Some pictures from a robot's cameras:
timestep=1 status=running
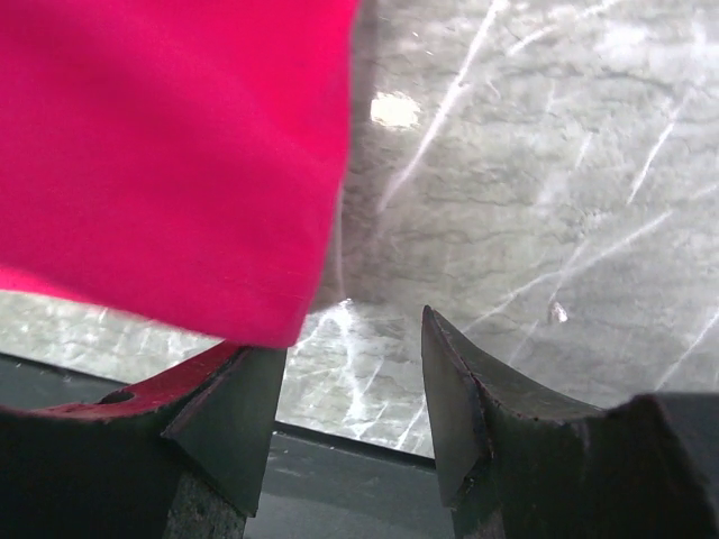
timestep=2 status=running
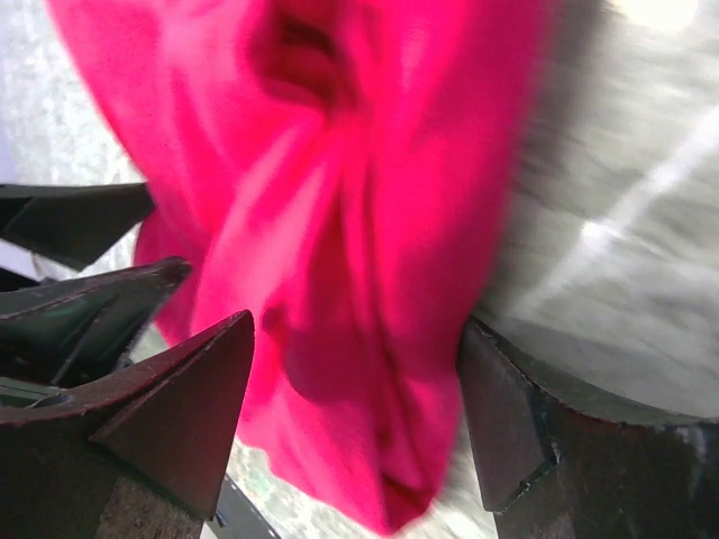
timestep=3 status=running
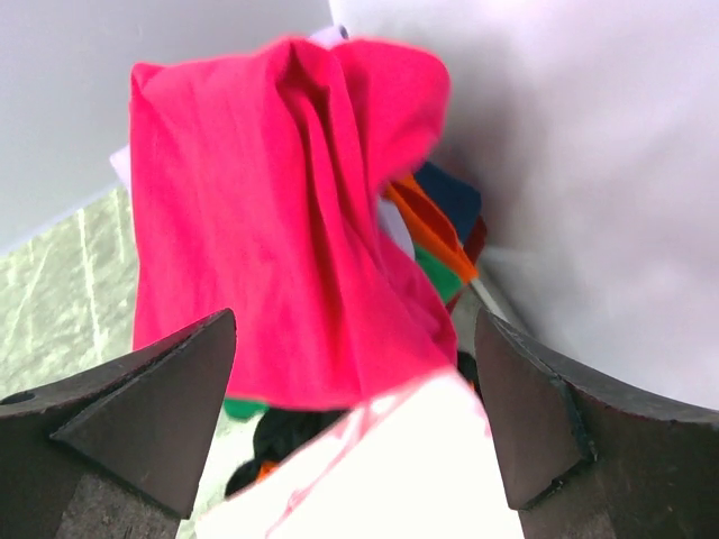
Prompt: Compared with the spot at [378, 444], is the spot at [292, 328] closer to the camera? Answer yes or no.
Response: yes

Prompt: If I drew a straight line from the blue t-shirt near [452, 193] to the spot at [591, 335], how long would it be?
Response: It comes to 14.8 centimeters.

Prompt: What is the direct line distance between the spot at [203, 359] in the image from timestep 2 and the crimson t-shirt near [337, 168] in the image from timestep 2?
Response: Roughly 6.3 centimeters in a straight line.

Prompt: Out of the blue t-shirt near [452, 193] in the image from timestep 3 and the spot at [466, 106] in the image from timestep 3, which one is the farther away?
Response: Looks like the blue t-shirt near [452, 193] in the image from timestep 3.

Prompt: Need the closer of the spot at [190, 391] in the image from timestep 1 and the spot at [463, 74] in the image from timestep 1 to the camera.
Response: The spot at [190, 391] in the image from timestep 1.

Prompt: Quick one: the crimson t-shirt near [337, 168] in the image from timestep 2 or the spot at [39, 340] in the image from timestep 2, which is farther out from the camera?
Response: The spot at [39, 340] in the image from timestep 2, it's more distant.

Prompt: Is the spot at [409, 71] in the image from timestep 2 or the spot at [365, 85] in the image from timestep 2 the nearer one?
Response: Looks like the spot at [409, 71] in the image from timestep 2.

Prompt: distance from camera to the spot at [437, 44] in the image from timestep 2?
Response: Depth: 9.6 centimeters.

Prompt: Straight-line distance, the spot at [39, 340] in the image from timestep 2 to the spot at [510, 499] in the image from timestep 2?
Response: Approximately 21.2 centimeters.

